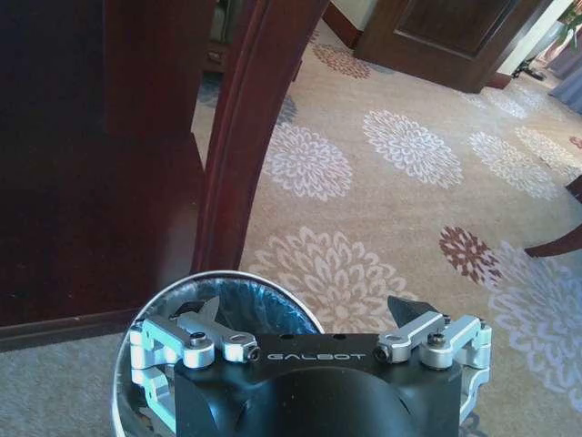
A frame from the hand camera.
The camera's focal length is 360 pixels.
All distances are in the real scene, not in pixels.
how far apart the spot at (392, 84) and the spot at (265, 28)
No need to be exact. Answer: 1515 millimetres.
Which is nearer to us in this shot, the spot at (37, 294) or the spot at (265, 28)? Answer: The spot at (265, 28).
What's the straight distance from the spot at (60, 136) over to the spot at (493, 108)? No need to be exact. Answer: 2122 millimetres.
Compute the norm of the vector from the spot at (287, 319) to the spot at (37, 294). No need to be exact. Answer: 370 millimetres.
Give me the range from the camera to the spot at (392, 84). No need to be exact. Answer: 1698 millimetres.
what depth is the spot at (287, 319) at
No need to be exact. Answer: 434 millimetres.
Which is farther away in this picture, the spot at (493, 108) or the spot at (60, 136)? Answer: The spot at (493, 108).
